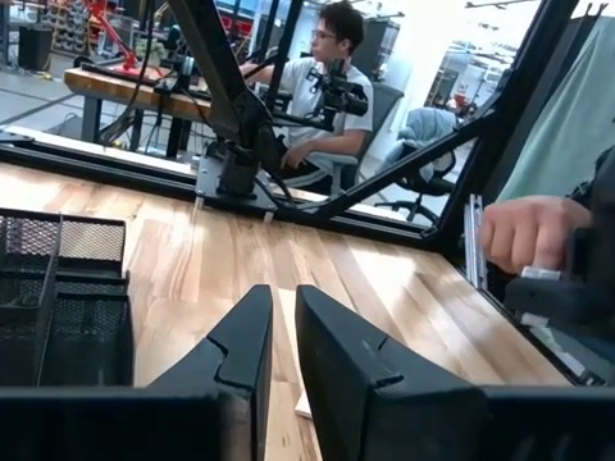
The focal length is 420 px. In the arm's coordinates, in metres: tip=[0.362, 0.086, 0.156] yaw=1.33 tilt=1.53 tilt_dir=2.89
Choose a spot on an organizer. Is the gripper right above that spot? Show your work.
Organizer: pixel (19, 309)
Spot straight below the gripper: below the picture
Gap right in the picture ≈ -0.110 m
Gap up in the picture ≈ 0.082 m
Picture right, in the arm's axes = (cos(yaw), sin(yaw)) = (cos(1.33), sin(1.33)) = (0.238, 0.971)
Picture up, in the arm's axes = (-sin(yaw), cos(yaw)) = (-0.971, 0.238)
Move = gap right * picture right + gap up * picture up = -0.110 * (0.238, 0.971) + 0.082 * (-0.971, 0.238) = (-0.106, -0.087) m
Target = tip + move = (0.362, 0.086) + (-0.106, -0.087) = (0.256, -0.001) m
Distance to move = sqrt((-0.106)^2 + (-0.087)^2) = 0.137 m
Lined up (within 0.02 m)? 0.137 >= 0.02, so no
